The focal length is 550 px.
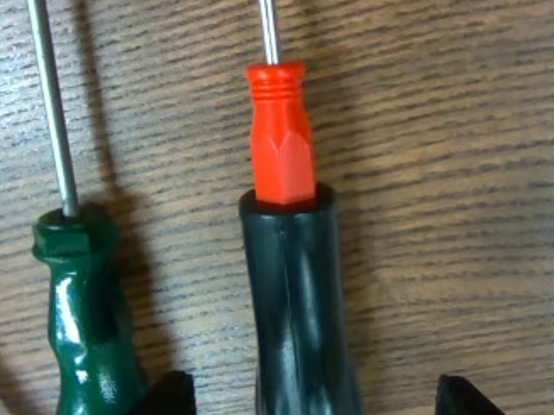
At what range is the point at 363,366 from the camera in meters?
0.12

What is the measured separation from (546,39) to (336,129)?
4.1cm

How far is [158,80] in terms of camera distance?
0.351 feet

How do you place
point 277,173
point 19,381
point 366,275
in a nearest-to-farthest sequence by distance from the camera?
1. point 277,173
2. point 366,275
3. point 19,381

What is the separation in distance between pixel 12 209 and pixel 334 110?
7.3 centimetres

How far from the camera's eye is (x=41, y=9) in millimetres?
101

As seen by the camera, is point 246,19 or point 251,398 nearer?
point 246,19

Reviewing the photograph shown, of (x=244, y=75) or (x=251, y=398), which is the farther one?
(x=251, y=398)

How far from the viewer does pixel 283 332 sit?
0.10 m

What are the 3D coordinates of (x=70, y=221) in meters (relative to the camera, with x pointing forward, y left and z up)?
(0.109, 0.040, -0.003)

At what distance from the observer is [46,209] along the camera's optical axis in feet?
0.40

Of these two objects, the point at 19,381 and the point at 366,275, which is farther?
the point at 19,381

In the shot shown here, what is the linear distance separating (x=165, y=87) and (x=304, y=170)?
1.30 inches

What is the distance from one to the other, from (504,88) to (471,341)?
0.06 meters

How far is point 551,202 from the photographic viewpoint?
104 mm

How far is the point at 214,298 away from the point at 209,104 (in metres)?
0.04

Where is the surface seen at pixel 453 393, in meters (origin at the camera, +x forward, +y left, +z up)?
(0.082, -0.027, -0.028)

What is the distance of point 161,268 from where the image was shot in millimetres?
123

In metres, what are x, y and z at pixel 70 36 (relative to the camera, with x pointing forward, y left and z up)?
(0.106, 0.039, 0.033)

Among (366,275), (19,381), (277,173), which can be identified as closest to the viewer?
(277,173)

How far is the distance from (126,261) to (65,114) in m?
0.03

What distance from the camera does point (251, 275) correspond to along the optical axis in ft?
0.34

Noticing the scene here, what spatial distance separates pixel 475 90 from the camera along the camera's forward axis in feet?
0.32
